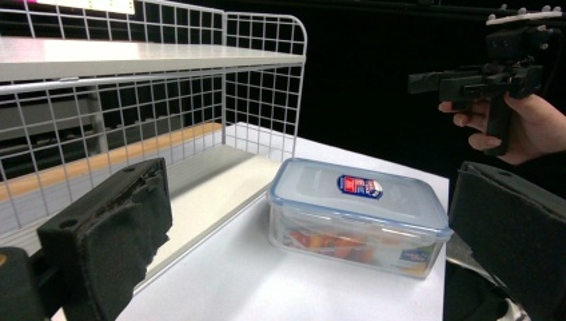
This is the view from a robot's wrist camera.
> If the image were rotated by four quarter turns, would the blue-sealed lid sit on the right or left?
right
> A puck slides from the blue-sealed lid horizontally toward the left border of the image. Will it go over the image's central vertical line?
yes
